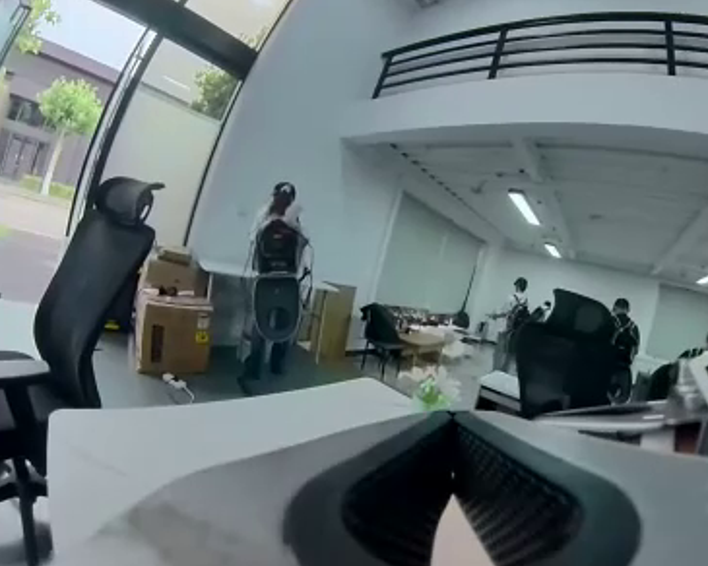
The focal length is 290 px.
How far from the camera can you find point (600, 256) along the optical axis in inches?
132.84

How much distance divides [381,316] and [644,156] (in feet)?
10.464

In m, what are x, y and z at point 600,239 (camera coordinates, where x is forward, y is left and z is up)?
(3.379, -3.718, 0.654)

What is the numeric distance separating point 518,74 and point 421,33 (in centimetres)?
163.6

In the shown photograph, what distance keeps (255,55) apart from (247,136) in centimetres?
84.5

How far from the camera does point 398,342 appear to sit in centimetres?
352.2

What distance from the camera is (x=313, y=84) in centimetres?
270.7

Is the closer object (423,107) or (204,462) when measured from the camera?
(204,462)

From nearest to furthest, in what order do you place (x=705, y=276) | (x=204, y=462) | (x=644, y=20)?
(x=204, y=462)
(x=644, y=20)
(x=705, y=276)

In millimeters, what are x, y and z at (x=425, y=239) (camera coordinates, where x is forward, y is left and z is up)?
(4387, -1088, 677)

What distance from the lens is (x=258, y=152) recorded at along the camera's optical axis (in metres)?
2.662

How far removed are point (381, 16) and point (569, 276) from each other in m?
4.787

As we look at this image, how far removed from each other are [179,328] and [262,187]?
148.4cm

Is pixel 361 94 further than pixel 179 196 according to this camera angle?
Yes

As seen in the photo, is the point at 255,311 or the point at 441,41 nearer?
the point at 255,311

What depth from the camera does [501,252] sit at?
455.6cm

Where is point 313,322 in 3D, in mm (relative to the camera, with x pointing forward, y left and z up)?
(3196, 437, -421)

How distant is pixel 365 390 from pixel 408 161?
3.610m

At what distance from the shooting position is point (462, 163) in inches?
125.14

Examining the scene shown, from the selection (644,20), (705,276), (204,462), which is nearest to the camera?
(204,462)

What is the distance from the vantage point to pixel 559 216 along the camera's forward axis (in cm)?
323.6

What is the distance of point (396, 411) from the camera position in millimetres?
631

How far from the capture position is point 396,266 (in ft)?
13.588
